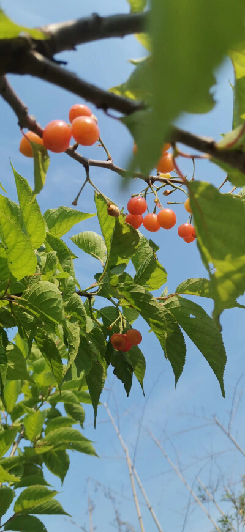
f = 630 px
How long is the cluster of cherry located at <65, 132>, in m? Leave out the unit. Answer: 0.034
Edge to edge, how wide is the red cherry located at <57, 136>, in m? Leave out the unit. Answer: 0.013
Give the depth of the red cherry located at <57, 136> relative to the camera. Answer in m. Leave out the unit. Answer: 0.239
Which is nearest the camera out of the green leaf located at <200, 332> and the cluster of cherry located at <65, 132>? Answer: cluster of cherry
How far is the green leaf located at <200, 332> located from the cluster of cherry located at <65, 132>, in m? Leave out the unit. Answer: 0.258
